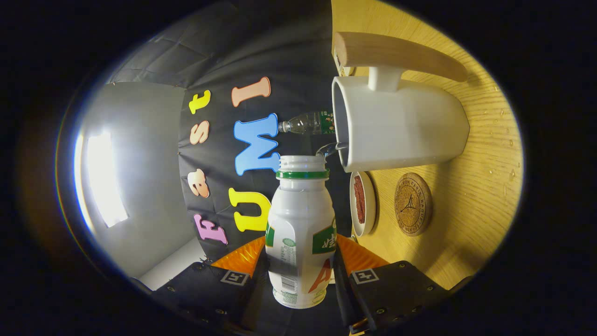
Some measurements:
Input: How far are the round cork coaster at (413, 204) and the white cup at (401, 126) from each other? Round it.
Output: 5 inches.
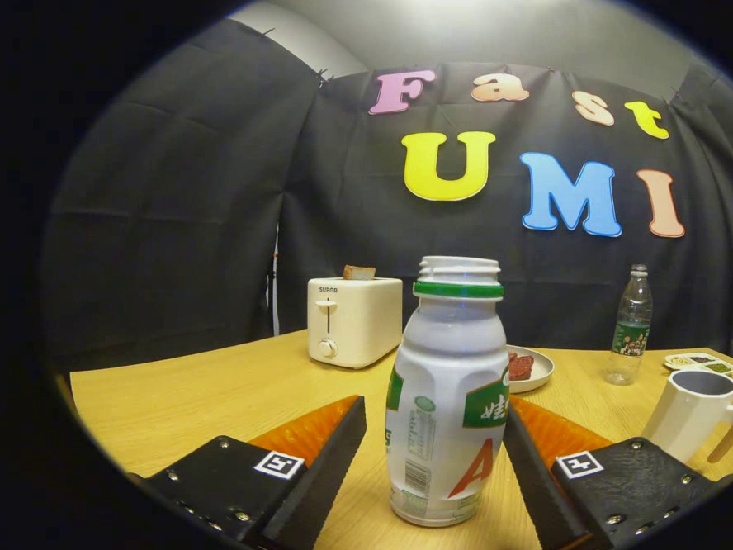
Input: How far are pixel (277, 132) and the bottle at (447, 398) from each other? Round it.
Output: 45 inches.
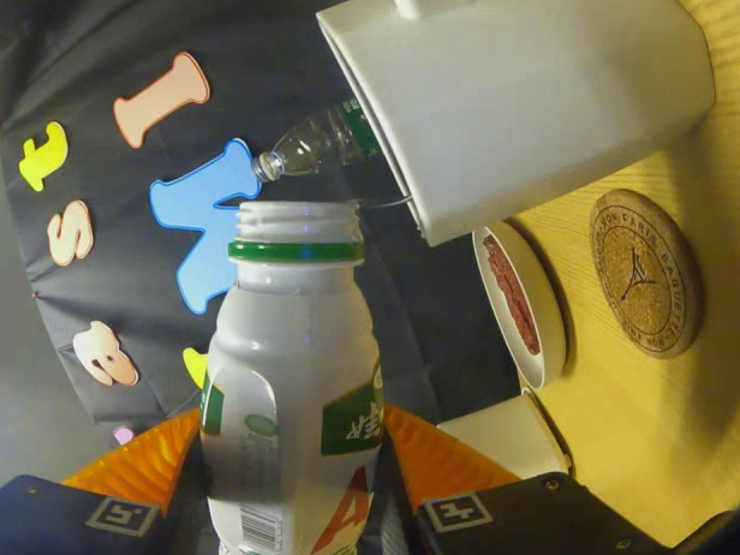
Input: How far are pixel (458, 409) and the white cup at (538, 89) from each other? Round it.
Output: 33 inches.
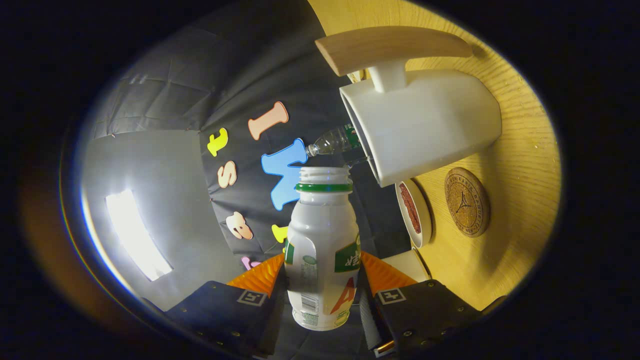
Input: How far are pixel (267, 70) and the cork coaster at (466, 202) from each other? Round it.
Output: 42 inches.
